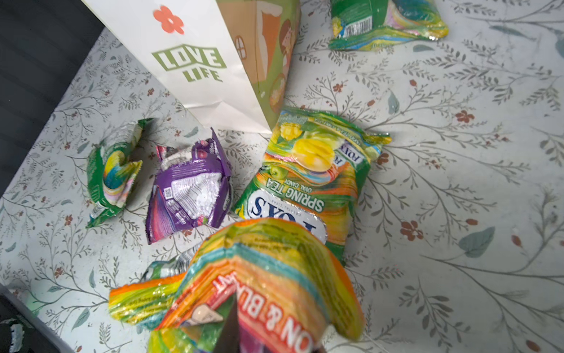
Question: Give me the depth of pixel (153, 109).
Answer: 418 millimetres

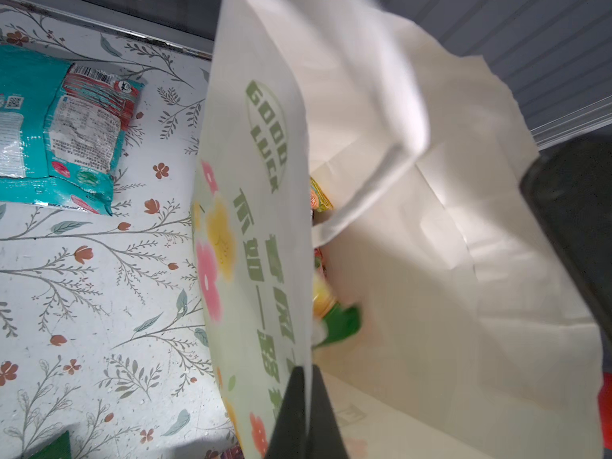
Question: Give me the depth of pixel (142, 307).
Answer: 274 millimetres

